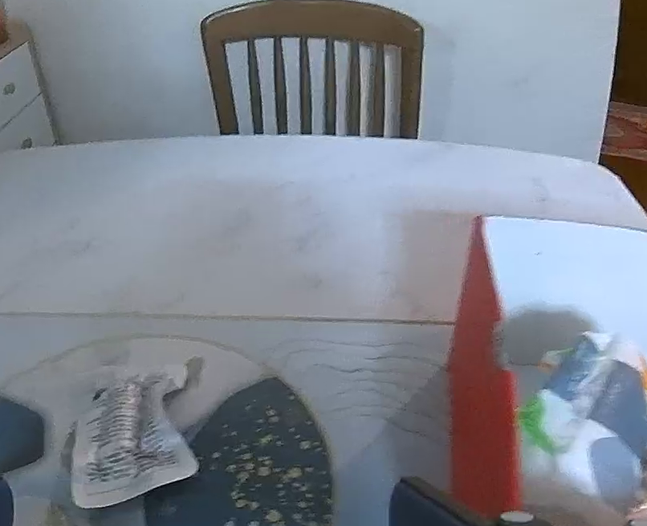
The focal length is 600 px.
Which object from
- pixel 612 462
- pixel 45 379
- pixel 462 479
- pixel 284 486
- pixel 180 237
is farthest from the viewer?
pixel 180 237

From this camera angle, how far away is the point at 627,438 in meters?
0.246

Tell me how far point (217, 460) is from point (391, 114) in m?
1.023

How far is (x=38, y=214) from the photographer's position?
0.549 meters

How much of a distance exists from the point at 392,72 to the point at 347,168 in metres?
0.659

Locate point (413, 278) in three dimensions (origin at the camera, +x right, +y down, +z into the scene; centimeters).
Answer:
(6.9, 1.1, 45.6)

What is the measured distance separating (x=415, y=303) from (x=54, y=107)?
1195mm

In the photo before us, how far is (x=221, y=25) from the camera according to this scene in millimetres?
1151

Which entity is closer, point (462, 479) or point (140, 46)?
point (462, 479)

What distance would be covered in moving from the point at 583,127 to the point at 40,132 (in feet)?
4.137

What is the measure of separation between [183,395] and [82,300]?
0.138m

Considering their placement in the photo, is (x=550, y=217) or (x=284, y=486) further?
(x=550, y=217)

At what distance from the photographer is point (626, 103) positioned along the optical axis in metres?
2.801

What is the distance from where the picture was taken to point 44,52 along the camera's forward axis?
1.221m

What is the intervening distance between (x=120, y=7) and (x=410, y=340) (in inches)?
43.02

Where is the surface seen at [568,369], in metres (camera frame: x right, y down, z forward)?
(0.119, 0.046, 0.265)

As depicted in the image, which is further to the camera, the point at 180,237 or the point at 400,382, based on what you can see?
the point at 180,237

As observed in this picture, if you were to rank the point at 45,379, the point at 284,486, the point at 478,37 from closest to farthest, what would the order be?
1. the point at 284,486
2. the point at 45,379
3. the point at 478,37

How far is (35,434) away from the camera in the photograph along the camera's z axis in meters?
0.332

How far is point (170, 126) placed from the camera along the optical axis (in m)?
1.340

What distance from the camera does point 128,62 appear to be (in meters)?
1.245

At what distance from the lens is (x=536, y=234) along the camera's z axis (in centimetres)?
32.3

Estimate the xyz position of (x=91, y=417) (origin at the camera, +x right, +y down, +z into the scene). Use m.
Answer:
(-0.138, 0.092, 0.330)
